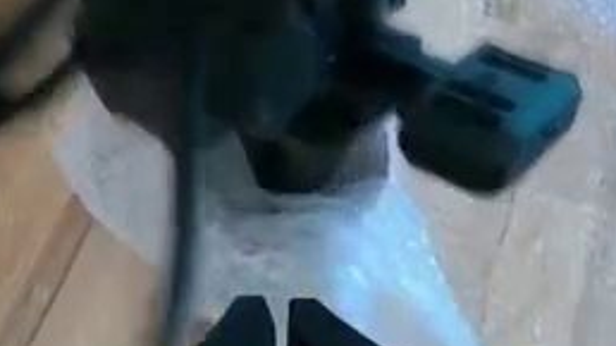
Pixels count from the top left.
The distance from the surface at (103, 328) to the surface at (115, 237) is 1.9 inches.
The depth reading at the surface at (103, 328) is 14.6 inches.
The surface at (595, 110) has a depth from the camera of 18.4 inches.
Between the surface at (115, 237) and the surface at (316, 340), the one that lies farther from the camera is the surface at (115, 237).
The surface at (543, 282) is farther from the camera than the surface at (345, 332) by 12.7 inches.
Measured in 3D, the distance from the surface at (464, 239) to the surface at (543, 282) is 1.8 inches.
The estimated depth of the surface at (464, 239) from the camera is 16.5 inches.
